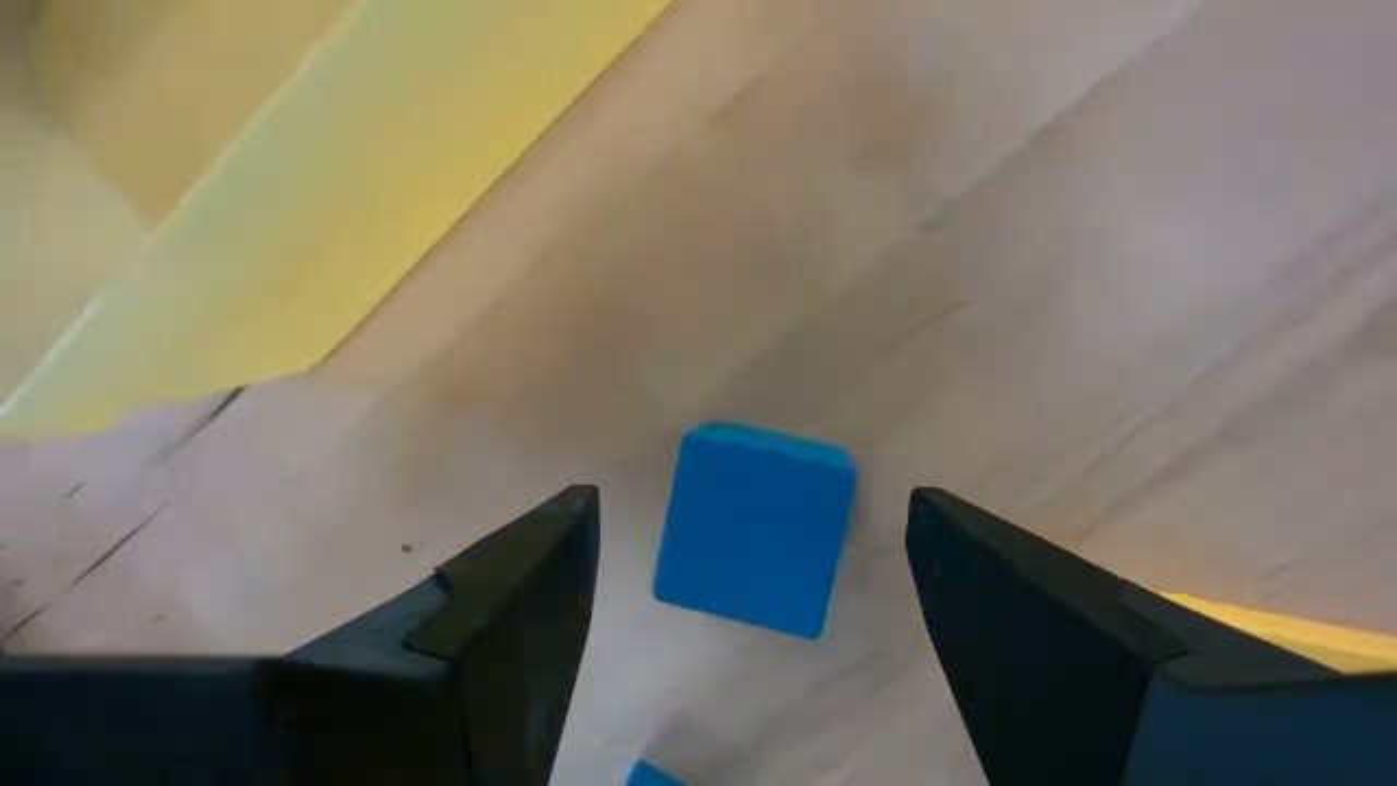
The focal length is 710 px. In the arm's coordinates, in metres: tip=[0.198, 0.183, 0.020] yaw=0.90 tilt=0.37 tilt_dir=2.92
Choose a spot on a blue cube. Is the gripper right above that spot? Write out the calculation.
Blue cube: at (751, 531)
Going straight down, the gripper lands at: (777, 502)
Gap right in the image ≈ -0.004 m
Gap up in the image ≈ -0.006 m
Image right, in the arm's axes = (cos(yaw), sin(yaw)) = (cos(0.90), sin(0.90)) = (0.622, 0.783)
Image up, in the arm's axes = (-sin(yaw), cos(yaw)) = (-0.783, 0.622)
Move = gap right · image right + gap up · image up = -0.004 · (0.622, 0.783) + (-0.006) · (-0.783, 0.622) = (0.002, -0.007) m
New position = tip + move = (0.198, 0.183) + (0.002, -0.007) = (0.200, 0.176) m
Distance to move = √(0.002² + (-0.007)²) = 0.007 m
Lined up (within 0.02 m)? 0.007 < 0.02, so yes
